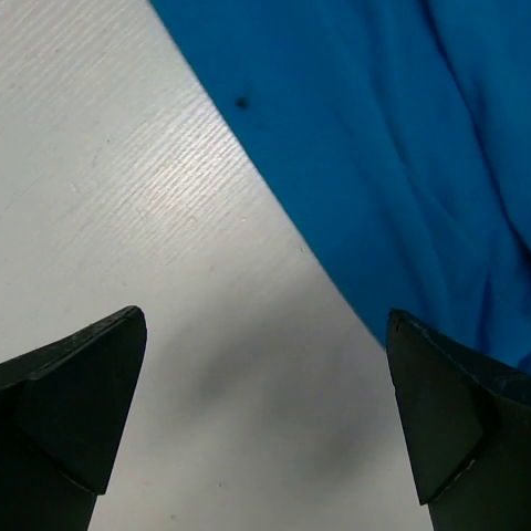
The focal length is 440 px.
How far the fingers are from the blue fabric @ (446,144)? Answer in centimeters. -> about 14.3 cm
